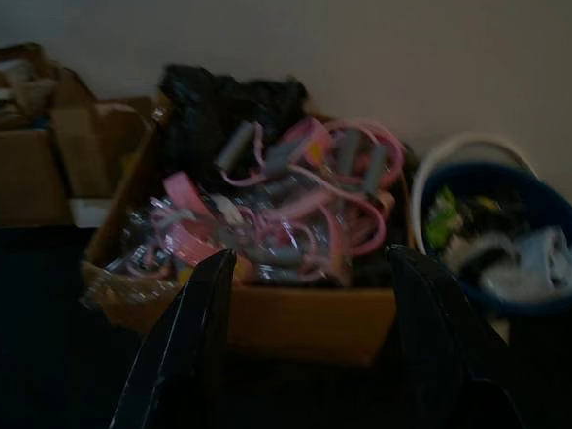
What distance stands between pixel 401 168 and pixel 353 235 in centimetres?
15.6

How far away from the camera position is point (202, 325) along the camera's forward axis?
74mm

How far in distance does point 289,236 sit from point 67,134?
0.594m

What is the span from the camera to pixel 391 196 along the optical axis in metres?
0.690

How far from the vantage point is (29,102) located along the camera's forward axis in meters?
0.887

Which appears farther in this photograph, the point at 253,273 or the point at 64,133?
the point at 64,133

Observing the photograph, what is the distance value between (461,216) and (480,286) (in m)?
0.127

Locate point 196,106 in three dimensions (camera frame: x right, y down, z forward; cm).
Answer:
(-16.5, -20.1, 73.1)

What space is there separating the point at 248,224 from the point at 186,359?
0.591 metres

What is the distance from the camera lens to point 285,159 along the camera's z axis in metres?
0.651

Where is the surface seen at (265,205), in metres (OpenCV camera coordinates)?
(-0.035, -0.017, 0.691)

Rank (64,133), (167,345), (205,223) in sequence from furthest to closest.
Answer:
(64,133) → (205,223) → (167,345)

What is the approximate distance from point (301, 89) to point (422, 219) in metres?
0.362

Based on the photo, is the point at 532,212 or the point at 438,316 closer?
the point at 438,316

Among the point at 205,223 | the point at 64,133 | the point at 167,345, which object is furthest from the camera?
the point at 64,133

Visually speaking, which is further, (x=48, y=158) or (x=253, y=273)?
(x=48, y=158)

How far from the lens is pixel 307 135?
2.249 feet

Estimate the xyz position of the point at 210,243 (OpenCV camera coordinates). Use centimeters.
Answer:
(-10.6, 4.0, 55.9)

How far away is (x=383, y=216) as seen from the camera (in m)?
0.677

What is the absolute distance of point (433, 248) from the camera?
0.681m

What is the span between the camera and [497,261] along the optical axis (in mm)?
682

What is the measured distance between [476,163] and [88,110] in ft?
2.647

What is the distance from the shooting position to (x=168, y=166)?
796mm
